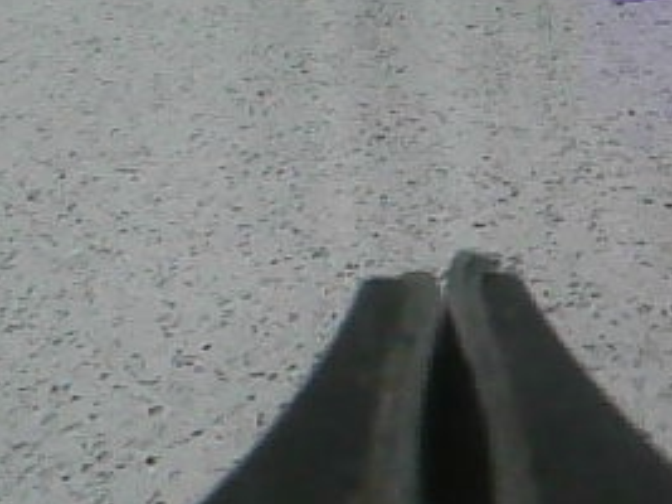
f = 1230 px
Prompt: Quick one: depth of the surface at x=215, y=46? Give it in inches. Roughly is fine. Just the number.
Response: 16

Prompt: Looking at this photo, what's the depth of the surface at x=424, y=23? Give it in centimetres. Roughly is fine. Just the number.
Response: 39

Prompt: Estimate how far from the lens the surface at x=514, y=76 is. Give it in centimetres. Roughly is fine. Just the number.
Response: 35

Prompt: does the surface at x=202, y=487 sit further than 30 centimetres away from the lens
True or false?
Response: false

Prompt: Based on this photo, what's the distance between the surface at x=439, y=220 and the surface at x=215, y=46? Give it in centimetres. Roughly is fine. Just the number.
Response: 14

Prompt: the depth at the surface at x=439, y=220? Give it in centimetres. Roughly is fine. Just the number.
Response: 29

